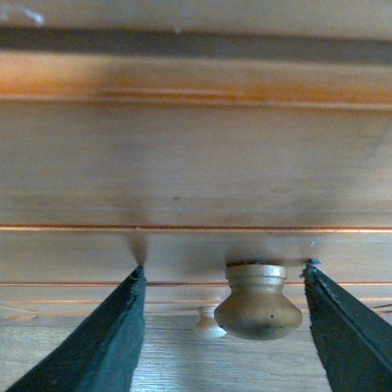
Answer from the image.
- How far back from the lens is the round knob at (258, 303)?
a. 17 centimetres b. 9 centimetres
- b
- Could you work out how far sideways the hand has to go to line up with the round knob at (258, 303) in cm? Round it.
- right by 1 centimetre
